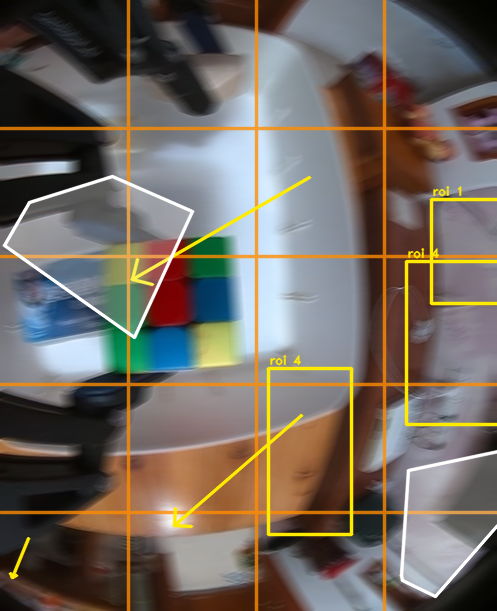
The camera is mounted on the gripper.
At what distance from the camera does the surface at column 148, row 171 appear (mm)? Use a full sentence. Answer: The surface at column 148, row 171 appears at a camera distance of 165 millimeters.
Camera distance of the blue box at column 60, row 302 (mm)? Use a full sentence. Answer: The blue box at column 60, row 302 sits 130 millimeters from the camera.
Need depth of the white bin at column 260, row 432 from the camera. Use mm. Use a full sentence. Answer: Relative to the camera, the white bin at column 260, row 432 sits at a depth of 118 millimeters.
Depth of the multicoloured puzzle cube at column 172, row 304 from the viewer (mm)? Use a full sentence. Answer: The scene depth at the multicoloured puzzle cube at column 172, row 304 is 89 millimeters.
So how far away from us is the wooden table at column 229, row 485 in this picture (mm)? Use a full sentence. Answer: Looking through the camera, the wooden table at column 229, row 485 is about 218 millimeters away.
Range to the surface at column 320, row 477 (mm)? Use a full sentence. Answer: The estimated depth of the surface at column 320, row 477 from the camera is 866 millimeters.
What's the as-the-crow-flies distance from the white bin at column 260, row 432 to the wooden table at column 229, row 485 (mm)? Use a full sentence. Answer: A string stretched from the white bin at column 260, row 432 to the wooden table at column 229, row 485 would measure 169 millimeters.
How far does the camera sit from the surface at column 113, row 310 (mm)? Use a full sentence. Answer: The surface at column 113, row 310 appears at a camera distance of 85 millimeters.
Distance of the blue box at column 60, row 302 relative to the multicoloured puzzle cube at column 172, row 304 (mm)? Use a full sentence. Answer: A string stretched from the multicoloured puzzle cube at column 172, row 304 to the blue box at column 60, row 302 would measure 98 millimeters.
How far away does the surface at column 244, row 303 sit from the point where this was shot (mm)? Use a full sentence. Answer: The surface at column 244, row 303 has a depth from the camera of 198 millimeters.
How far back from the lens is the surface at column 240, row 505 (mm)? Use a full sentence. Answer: The camera is separated from the surface at column 240, row 505 by 227 millimeters.
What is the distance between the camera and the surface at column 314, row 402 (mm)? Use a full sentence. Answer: From the lens, the surface at column 314, row 402 is about 138 millimeters away.
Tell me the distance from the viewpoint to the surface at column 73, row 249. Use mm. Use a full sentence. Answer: The surface at column 73, row 249 appears at a camera distance of 157 millimeters.
